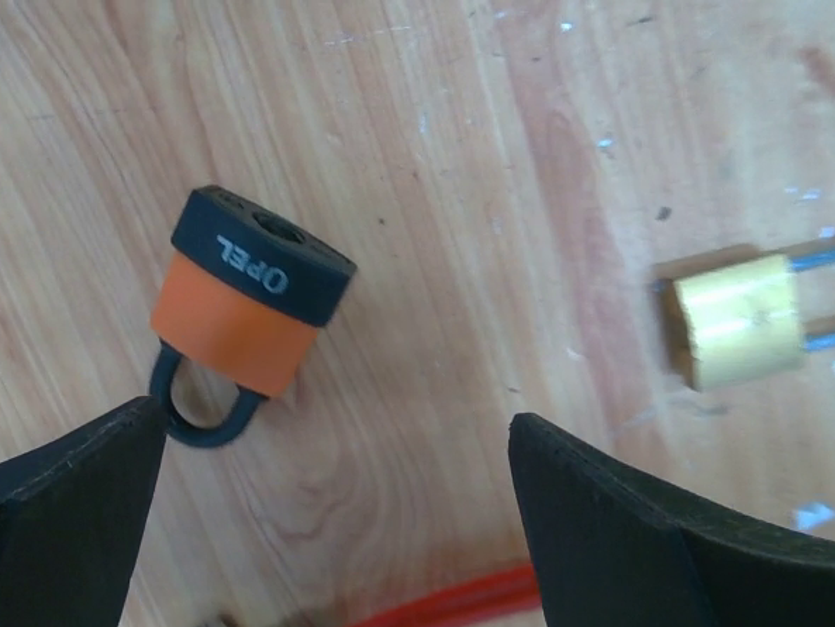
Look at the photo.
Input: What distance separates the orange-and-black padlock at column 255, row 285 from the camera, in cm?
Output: 15.0
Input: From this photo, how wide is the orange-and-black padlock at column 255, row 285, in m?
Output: 0.042
